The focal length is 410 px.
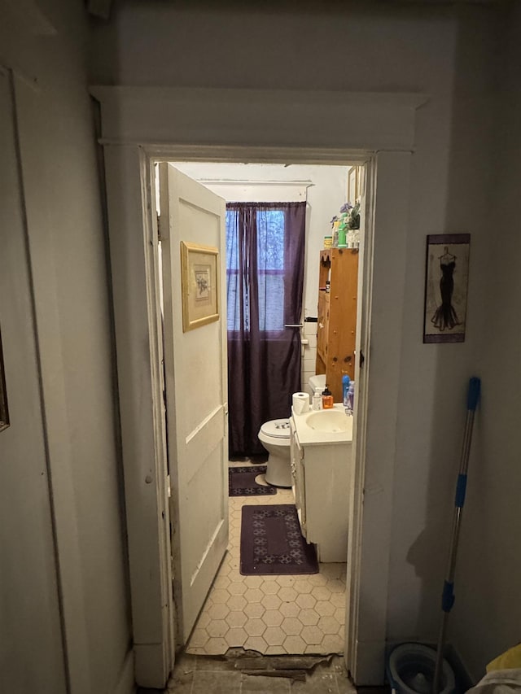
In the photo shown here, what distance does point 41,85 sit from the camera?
1.00 m

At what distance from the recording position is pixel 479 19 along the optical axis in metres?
1.32

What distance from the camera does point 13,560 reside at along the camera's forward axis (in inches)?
34.5

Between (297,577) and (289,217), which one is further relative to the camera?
(289,217)

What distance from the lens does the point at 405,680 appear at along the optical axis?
5.11 feet

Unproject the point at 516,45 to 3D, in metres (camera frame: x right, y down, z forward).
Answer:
(0.79, -0.94, 1.28)

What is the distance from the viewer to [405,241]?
4.57 ft

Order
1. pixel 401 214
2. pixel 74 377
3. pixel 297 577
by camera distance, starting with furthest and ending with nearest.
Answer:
pixel 297 577
pixel 401 214
pixel 74 377

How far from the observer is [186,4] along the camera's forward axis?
4.17ft

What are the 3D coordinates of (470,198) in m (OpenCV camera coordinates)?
(0.72, -0.51, 1.40)

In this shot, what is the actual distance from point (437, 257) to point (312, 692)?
171 centimetres

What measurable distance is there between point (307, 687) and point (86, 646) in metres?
0.93

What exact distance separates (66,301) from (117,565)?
3.24ft

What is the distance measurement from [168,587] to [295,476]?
44.1 inches

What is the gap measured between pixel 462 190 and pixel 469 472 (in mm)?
1013

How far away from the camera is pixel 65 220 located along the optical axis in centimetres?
112

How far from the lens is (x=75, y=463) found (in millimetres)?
1169

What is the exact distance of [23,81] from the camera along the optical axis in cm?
91

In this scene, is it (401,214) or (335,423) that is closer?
(401,214)

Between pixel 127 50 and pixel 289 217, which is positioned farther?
pixel 289 217

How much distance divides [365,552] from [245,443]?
2.15 meters

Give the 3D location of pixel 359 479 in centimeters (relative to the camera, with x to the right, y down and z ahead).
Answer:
(37, 50, 154)

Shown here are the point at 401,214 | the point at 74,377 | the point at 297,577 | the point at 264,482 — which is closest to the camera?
the point at 74,377
